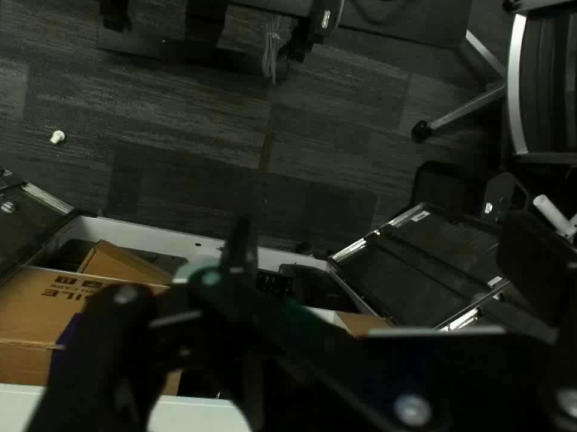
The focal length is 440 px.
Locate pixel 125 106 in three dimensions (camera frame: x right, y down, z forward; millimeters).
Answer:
(-691, -469, 1928)

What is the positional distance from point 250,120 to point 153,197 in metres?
0.56

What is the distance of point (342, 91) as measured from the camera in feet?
7.05

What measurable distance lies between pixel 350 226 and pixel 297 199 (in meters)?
0.32

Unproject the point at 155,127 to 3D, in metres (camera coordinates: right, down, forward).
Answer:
(-0.577, -0.388, 1.967)

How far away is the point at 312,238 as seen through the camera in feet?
7.31

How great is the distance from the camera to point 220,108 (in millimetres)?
2007

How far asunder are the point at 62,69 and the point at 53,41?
4.43 inches

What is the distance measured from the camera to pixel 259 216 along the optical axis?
215.2 cm

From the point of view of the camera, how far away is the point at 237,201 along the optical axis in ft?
6.91

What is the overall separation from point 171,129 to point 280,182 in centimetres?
55.3

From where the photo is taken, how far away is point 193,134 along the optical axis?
2005 mm

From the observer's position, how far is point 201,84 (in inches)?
77.65

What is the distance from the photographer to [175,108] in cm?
196.8

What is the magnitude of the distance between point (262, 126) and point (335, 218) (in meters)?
0.59

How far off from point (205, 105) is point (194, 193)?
0.40 m

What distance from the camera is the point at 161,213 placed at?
80.41 inches

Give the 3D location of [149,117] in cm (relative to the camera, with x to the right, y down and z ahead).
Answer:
(-60.1, -42.9, 195.3)
